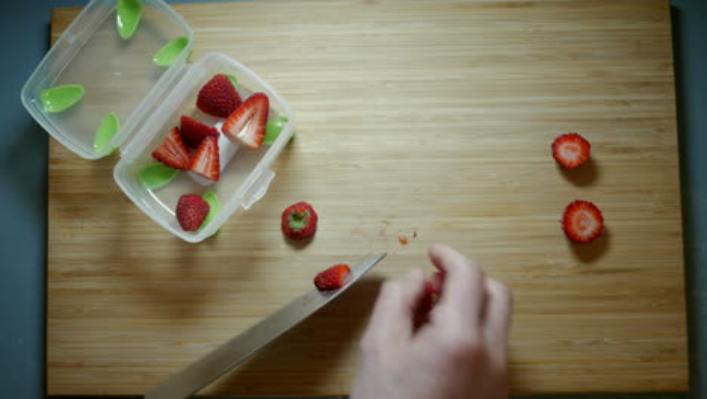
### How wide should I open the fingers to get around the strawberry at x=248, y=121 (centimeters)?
Around 2.6 centimeters.

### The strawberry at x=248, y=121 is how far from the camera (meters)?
Around 0.483 meters.

